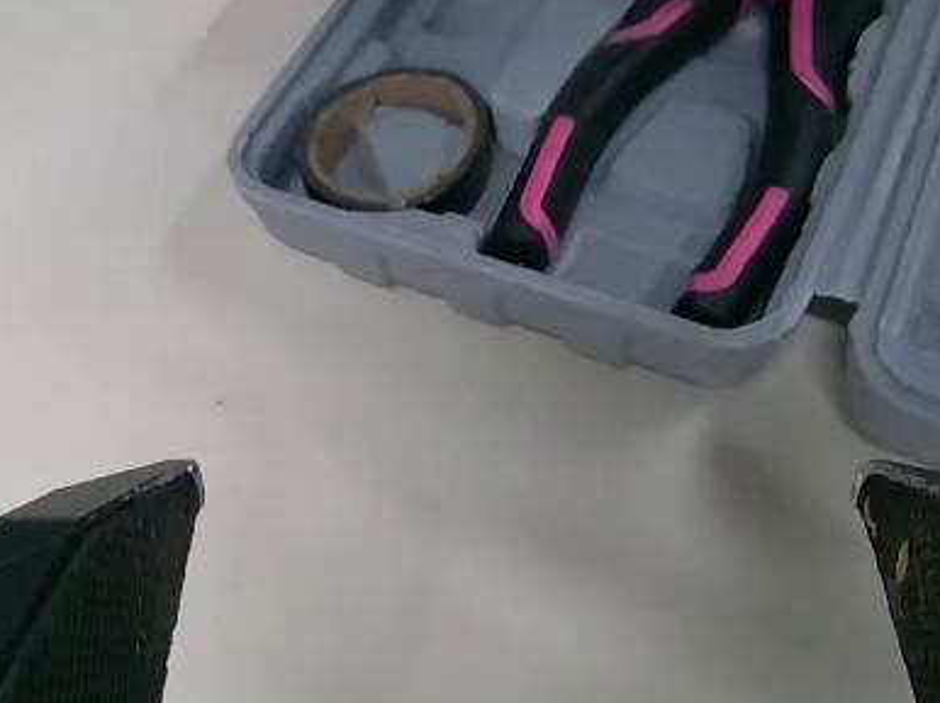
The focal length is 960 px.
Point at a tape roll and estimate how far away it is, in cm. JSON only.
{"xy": [427, 91], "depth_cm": 21.8}
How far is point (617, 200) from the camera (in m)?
0.203
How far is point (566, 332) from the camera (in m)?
0.185
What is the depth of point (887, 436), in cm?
16.3
